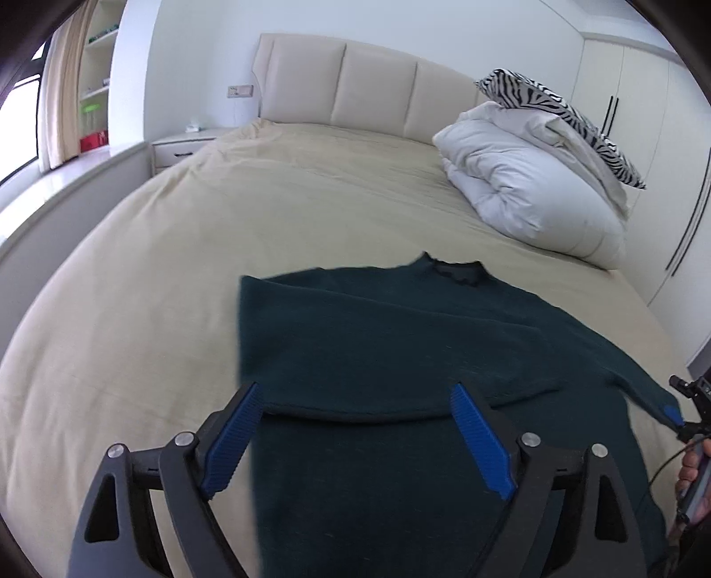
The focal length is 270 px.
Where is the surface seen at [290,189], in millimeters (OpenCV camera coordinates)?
(-123, -216, 461)

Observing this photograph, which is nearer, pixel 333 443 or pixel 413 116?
pixel 333 443

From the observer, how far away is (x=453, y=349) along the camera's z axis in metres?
0.25

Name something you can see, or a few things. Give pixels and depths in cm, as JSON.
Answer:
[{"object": "sweater", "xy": [400, 338], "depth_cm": 24.2}, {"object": "bed", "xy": [178, 249], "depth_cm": 27.3}]

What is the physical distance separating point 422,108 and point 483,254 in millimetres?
1388

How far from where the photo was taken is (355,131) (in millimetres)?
1325

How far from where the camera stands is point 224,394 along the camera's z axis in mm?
169

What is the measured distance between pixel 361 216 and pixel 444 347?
0.894 ft

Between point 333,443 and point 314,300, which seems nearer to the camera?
point 333,443

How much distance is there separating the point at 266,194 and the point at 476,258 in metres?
0.38

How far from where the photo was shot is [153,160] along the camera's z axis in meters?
1.13

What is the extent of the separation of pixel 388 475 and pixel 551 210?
23.79 inches

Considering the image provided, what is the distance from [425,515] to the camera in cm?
13.3

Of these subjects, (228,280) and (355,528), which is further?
(228,280)

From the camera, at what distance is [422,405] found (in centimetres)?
19.4

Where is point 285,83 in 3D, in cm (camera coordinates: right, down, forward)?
(-43.2, -134.9, 119.0)

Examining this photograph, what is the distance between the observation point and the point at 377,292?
0.28 meters

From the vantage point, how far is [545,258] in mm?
501
